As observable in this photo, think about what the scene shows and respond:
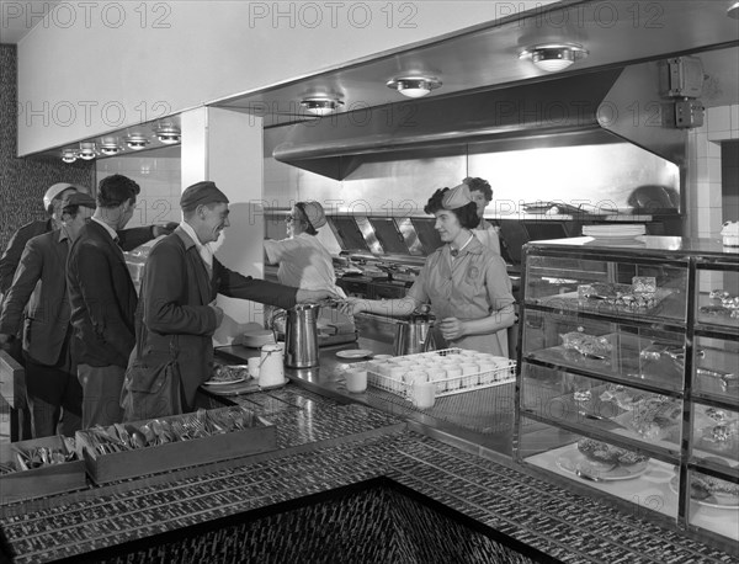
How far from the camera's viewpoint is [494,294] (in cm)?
395

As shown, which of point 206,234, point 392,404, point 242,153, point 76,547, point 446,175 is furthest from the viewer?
point 446,175

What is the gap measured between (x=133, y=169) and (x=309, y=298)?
6.09 m

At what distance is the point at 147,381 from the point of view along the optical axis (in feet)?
10.7

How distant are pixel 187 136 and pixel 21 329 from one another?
1967 millimetres

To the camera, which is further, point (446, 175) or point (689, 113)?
point (446, 175)

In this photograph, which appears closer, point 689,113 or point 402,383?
point 402,383

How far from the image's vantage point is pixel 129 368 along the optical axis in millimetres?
3463

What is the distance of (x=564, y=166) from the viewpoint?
230 inches

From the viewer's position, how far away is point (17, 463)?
2240 millimetres

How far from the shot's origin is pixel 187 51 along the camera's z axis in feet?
14.5

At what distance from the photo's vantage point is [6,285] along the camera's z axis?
222 inches

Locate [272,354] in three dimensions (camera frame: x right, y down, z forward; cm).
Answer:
(-42, 31, 323)

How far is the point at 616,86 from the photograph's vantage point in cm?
487

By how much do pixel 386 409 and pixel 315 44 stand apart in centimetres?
168

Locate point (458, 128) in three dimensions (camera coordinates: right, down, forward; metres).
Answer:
(0.71, -1.21, 5.92)

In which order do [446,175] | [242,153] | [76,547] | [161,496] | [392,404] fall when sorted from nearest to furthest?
[76,547]
[161,496]
[392,404]
[242,153]
[446,175]

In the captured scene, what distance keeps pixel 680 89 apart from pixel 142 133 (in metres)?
3.99

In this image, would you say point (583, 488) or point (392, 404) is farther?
point (392, 404)

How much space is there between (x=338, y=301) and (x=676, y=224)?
2.81 metres

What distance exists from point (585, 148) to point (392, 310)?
98.7 inches

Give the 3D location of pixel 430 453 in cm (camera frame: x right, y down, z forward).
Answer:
(20, 55, 241)

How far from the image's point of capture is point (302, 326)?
3.52 metres
